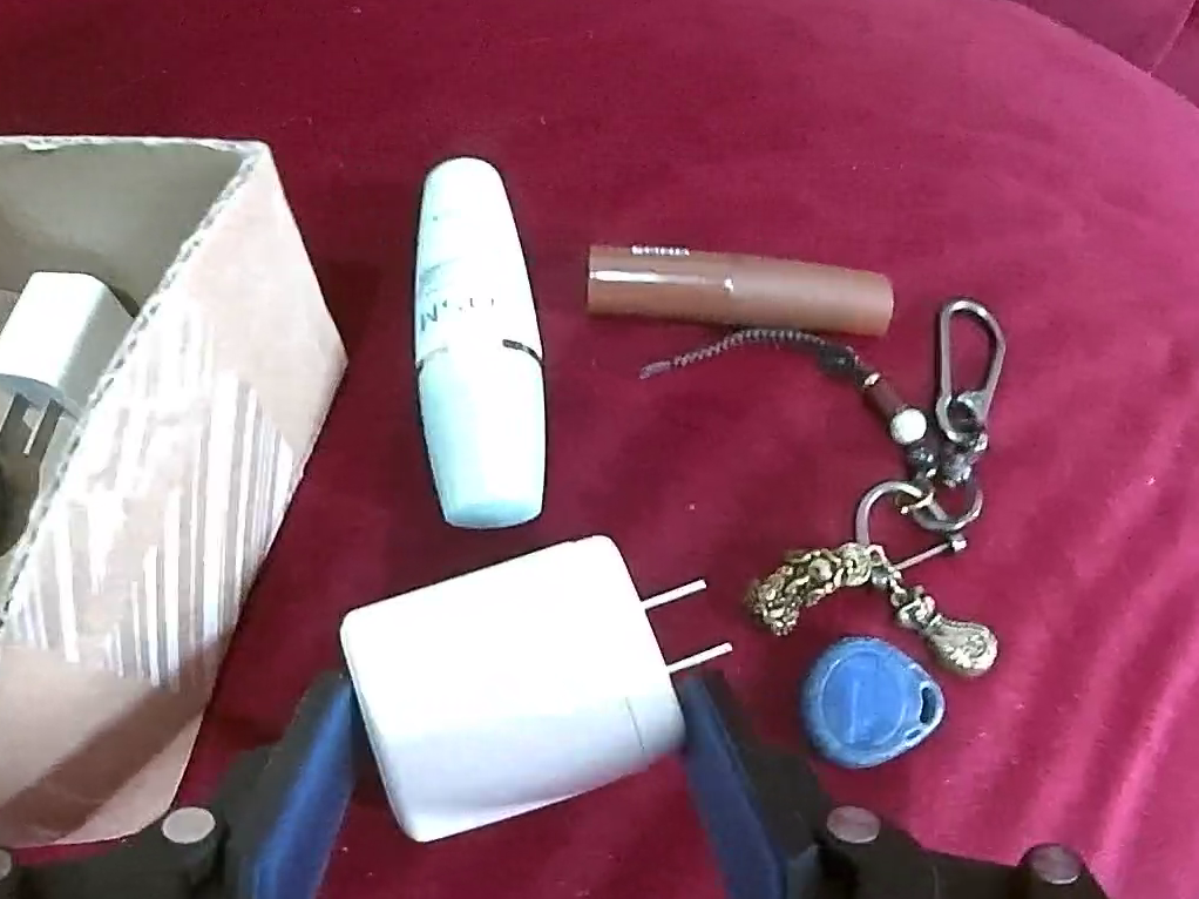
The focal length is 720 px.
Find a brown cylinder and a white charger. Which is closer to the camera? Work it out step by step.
Brown cylinder: pixel (630, 278), depth ≈ 15.5 cm
White charger: pixel (513, 687), depth ≈ 11.1 cm
Comparison: 11.1 < 15.5
Closer to the camera: white charger
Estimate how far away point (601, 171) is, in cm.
18.3
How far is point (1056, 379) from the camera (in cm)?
15.8
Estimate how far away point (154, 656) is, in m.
0.110
